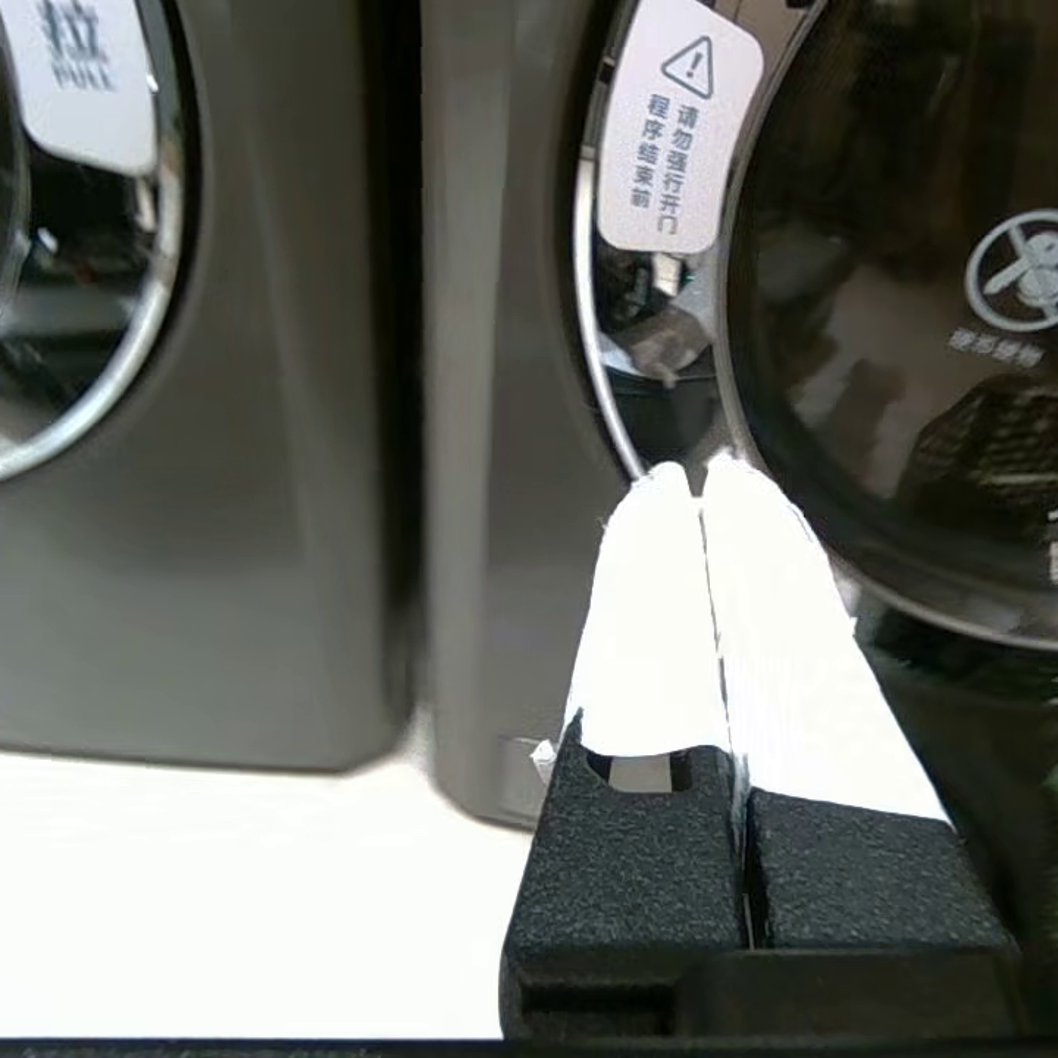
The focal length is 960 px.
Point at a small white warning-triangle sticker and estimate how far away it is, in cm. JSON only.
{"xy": [681, 125], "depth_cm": 36.3}
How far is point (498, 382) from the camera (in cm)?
47.3
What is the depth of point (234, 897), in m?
0.720
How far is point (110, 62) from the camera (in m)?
0.386
